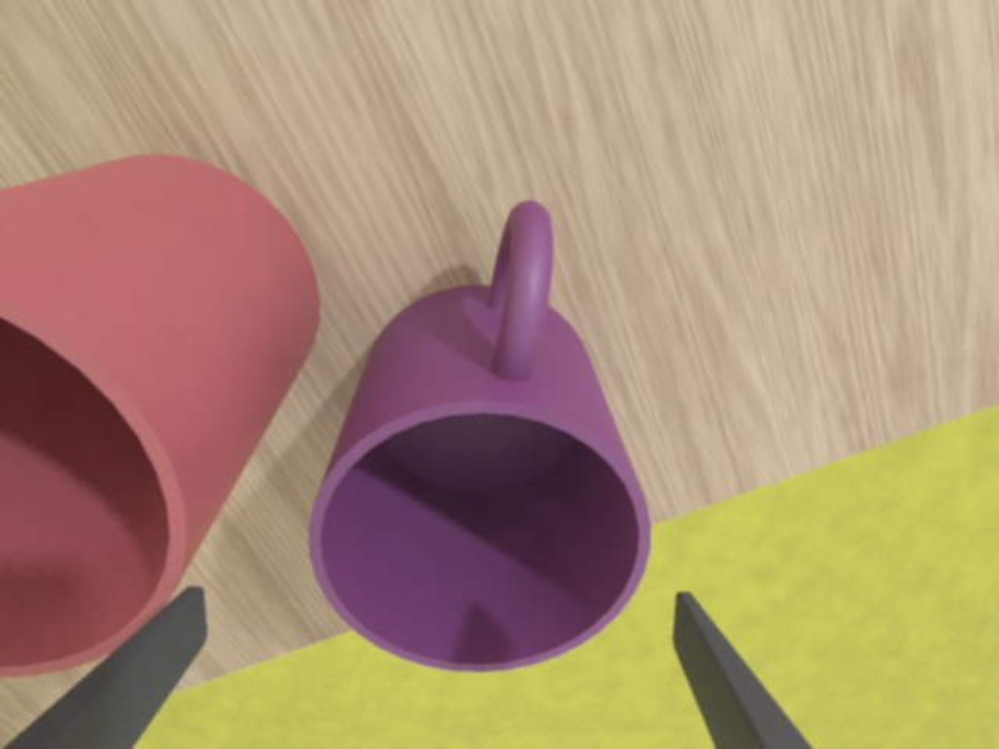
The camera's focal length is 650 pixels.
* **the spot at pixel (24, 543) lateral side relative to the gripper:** Left.
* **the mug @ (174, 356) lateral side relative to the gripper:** Left.
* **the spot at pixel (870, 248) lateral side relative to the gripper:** Right.
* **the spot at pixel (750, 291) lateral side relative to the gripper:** Right.
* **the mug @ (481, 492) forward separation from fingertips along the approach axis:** 12 centimetres.
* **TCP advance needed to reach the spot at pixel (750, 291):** 11 centimetres.
